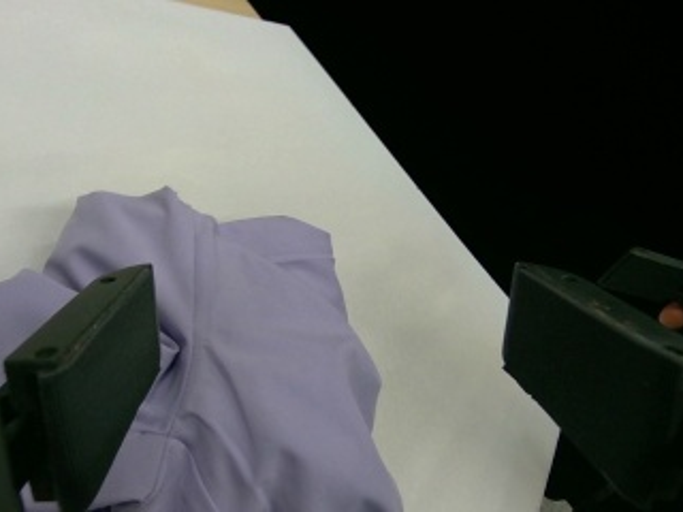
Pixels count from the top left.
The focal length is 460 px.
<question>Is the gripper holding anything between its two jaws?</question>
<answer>No, the jaws are wide open and nothing is gripped between them.</answer>
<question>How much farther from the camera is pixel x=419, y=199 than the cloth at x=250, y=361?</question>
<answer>Approx. 0.353 meters</answer>
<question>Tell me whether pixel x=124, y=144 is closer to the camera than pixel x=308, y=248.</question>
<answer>No</answer>
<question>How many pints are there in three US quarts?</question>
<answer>There are six pints in three US quarts.</answer>
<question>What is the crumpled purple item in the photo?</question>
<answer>It is a piece of fabric, possibly a garment.</answer>
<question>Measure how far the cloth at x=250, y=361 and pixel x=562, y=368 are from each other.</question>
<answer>Approx. 0.103 meters</answer>
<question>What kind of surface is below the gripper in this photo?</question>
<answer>A white tabletop</answer>
